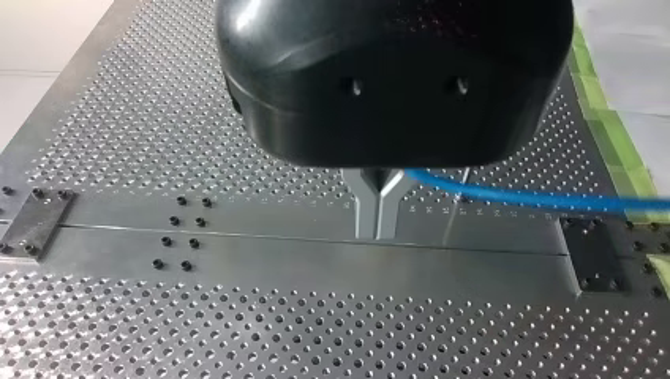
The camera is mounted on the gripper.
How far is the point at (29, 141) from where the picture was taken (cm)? 63.9
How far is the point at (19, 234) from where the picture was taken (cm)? 53.5
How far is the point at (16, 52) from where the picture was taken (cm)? 86.3
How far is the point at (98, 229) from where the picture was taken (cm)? 54.8
